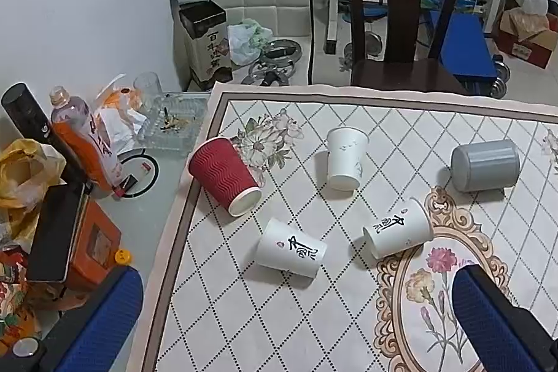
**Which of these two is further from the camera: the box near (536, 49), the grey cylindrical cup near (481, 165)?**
The box is farther.

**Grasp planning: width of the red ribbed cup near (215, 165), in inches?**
Around 2.7 in, I'd say.

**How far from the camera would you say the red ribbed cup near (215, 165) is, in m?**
Around 0.564 m.

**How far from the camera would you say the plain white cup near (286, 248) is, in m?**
Its depth is about 0.487 m.

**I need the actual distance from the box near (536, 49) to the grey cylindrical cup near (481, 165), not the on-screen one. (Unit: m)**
The distance is about 1.858 m.

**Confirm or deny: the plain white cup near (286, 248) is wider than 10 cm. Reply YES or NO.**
NO

